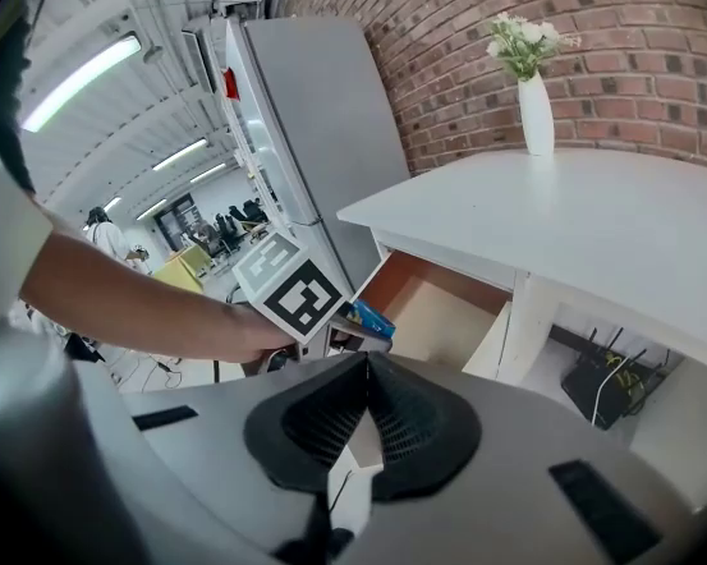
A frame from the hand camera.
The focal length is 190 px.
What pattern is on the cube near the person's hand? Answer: It has black and white square marker patterns.
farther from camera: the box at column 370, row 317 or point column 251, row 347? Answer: the box at column 370, row 317
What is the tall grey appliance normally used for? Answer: Keeping food cold
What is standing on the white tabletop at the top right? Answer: A white vase of flowers
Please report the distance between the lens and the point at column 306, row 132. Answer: 22.3 in
